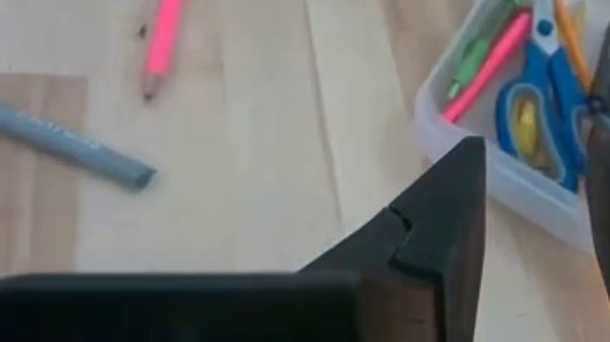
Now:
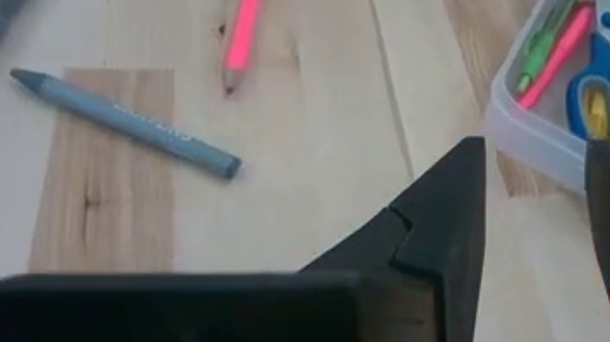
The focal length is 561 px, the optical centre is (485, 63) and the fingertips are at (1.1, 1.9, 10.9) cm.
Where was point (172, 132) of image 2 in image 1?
[81, 141]
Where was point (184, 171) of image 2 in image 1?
[92, 181]
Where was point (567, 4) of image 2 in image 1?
[506, 9]
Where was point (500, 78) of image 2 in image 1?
[427, 86]
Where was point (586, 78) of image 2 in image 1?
[518, 86]
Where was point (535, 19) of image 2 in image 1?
[469, 25]
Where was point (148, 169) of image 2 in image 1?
[52, 179]
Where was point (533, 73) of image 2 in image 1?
[464, 80]
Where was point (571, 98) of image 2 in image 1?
[500, 107]
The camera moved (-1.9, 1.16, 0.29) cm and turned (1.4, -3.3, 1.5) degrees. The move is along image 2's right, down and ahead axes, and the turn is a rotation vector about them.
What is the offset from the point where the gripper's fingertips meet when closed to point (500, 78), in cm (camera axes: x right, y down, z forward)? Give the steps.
In image 1: (427, 86)
Lens distortion: small
Without the rotation = (427, 86) rotated by (-1.4, 3.3, -1.5) degrees = (460, 101)
Parallax in x = 460 − 500 = -40 px
Pixels from centre = 460 − 485 = -25 px
Depth = (focal length × move right − pixels from centre × move ahead) ÷ parallax = (561 × (-1.9) − (-25) × 0.29) ÷ (-40) = (-1065.9 − (-7.25)) ÷ (-40) = -1058.65 ÷ (-40) = 26.5 cm
Right of the camera = (x − centre x) × depth ÷ focal length = (500 − 485) × 26.5 ÷ 561 = 0.7 cm
Down from the camera = (y − centre y) × depth ÷ focal length = (78 − 63) × 26.5 ÷ 561 = 0.7 cm
From the fingertips = (right, down, depth) − fingertips = (0.7, 0.7, 26.5) − (1.1, 1.9, 10.9) = (-0.4, -1.2, 15.6) cm
Would the fingertips close on that exact spot? no
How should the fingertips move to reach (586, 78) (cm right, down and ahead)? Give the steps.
In image 1: (518, 86)
Lens distortion: small
Without the rotation = (518, 86) rotated by (-1.4, 3.3, -1.5) degrees = (551, 99)
Parallax in x = 551 − 586 = -35 px
Pixels from centre = 551 − 485 = 66 px
Depth = (focal length × move right − pixels from centre × move ahead) ÷ parallax = (561 × (-1.9) − 66 × 0.29) ÷ (-35) = (-1065.9 − 19.14) ÷ (-35) = -1085.04 ÷ (-35) = 31.0 cm
Right of the camera = (x − centre x) × depth ÷ focal length = (586 − 485) × 31.0 ÷ 561 = 5.6 cm
Down from the camera = (y − centre y) × depth ÷ focal length = (78 − 63) × 31.0 ÷ 561 = 0.8 cm
From the fingertips = (right, down, depth) − fingertips = (5.6, 0.8, 31.0) − (1.1, 1.9, 10.9) = (4.5, -1.1, 20.1) cm
Would the fingertips close on that exact spot? no
